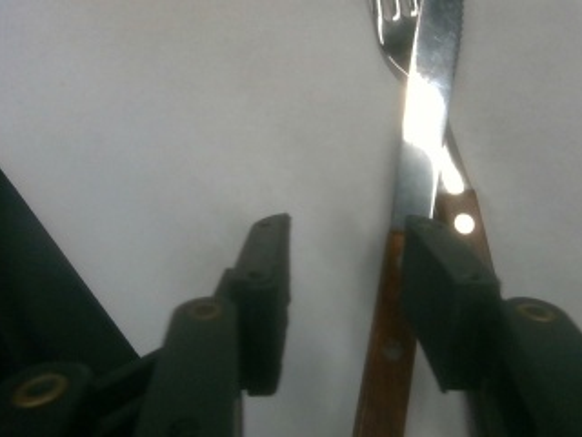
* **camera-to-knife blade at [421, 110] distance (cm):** 13.4
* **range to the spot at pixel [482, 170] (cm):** 13.1
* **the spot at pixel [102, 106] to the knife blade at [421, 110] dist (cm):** 11.8
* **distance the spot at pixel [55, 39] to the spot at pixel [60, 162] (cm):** 5.0
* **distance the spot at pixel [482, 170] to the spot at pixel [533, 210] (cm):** 2.1
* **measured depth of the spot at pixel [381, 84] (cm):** 13.8
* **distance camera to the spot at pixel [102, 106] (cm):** 15.3
